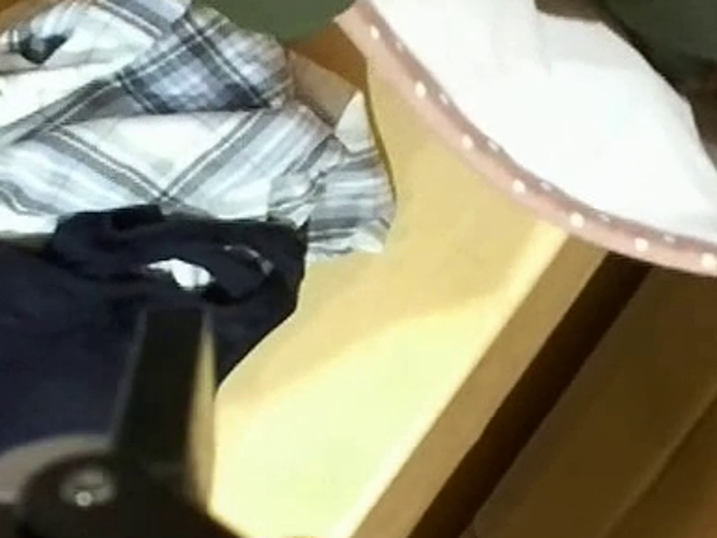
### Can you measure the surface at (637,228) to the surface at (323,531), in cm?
approx. 57.4 cm

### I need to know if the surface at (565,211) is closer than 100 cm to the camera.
yes

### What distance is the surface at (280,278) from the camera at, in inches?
approx. 33.7 in

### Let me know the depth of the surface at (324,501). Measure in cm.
approx. 99.5 cm

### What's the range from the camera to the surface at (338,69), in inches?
approx. 34.3 in

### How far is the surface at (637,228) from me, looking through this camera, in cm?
approx. 48.4 cm

